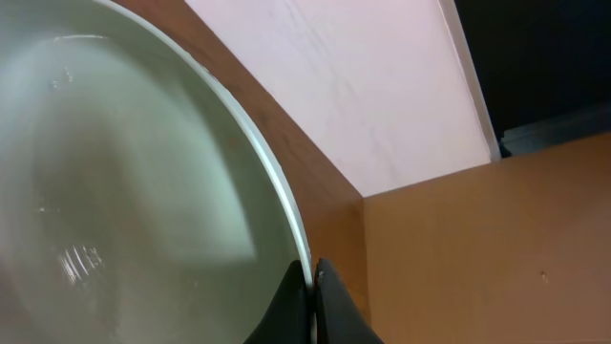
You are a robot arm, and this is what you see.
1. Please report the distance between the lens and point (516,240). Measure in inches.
The camera is 27.7 in from point (516,240).
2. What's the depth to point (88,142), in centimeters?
Close to 11.2 cm.
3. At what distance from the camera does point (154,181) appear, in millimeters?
Approximately 111 mm.
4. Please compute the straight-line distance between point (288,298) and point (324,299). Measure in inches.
The distance is about 0.3 in.
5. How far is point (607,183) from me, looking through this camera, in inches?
Close to 26.0 in.
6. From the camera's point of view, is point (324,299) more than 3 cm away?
yes
